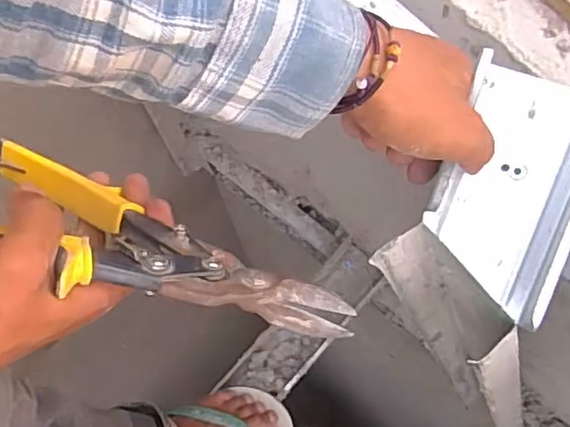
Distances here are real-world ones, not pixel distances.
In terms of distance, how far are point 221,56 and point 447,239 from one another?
19.0cm

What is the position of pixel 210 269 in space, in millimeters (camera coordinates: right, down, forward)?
(-39, 30, 318)

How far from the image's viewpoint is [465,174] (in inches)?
13.82

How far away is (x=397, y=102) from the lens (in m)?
0.27

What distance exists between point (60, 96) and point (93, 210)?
55.4cm

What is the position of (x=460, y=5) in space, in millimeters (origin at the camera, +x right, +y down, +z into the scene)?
(113, -134, 383)

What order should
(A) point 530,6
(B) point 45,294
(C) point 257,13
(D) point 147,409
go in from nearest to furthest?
1. (C) point 257,13
2. (B) point 45,294
3. (A) point 530,6
4. (D) point 147,409

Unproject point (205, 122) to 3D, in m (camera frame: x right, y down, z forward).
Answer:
(-0.133, -0.152, 0.999)

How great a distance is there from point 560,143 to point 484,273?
0.09 metres

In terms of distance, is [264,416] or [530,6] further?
[264,416]

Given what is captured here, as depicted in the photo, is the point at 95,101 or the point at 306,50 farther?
the point at 95,101

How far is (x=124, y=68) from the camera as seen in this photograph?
9.06 inches

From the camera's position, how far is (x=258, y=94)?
244 millimetres

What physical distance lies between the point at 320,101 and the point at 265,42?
0.04m

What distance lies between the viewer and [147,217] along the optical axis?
0.35m

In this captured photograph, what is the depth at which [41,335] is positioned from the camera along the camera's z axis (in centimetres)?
28.5

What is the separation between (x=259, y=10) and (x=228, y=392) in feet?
2.24

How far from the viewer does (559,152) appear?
0.34m

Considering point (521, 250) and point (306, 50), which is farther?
point (521, 250)

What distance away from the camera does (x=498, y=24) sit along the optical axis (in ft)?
1.26

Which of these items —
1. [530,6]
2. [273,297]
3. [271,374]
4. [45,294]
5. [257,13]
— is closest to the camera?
[257,13]

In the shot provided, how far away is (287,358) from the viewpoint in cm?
87.3

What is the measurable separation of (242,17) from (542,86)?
20.2 cm
